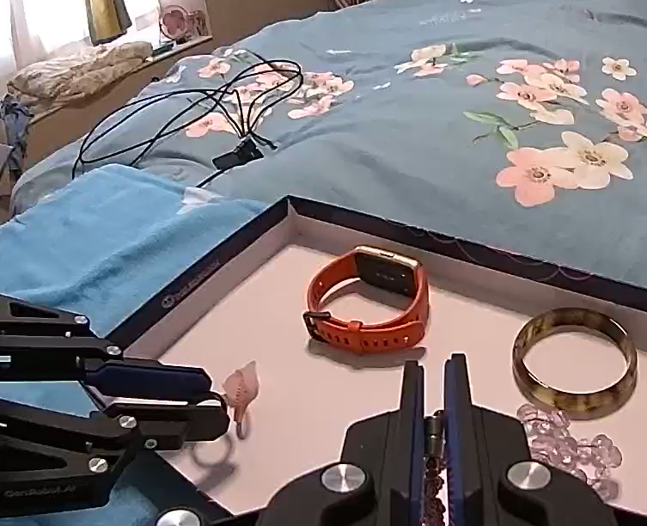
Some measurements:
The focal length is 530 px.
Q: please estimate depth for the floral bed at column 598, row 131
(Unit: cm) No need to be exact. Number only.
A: 53
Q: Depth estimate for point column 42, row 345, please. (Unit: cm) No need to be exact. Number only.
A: 21
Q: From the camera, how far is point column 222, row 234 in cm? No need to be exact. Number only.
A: 39
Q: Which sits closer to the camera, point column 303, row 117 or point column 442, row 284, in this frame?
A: point column 442, row 284
